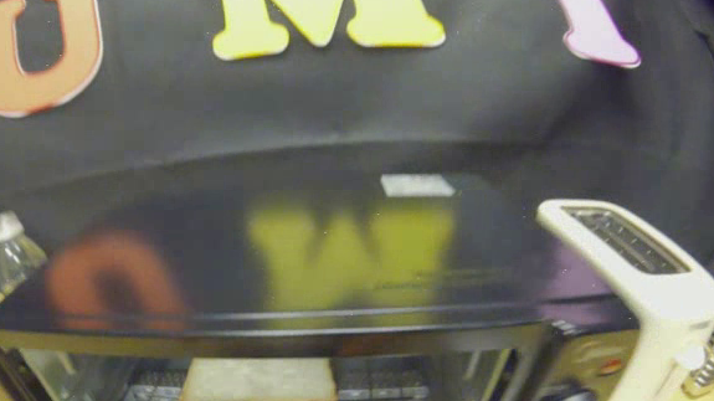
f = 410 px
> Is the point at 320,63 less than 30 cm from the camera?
No.
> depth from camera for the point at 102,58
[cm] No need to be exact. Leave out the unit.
49
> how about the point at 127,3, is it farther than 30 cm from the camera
Yes.
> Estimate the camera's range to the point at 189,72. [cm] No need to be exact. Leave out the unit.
54
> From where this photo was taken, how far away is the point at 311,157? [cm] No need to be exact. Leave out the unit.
64
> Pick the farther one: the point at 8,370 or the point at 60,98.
point at 60,98
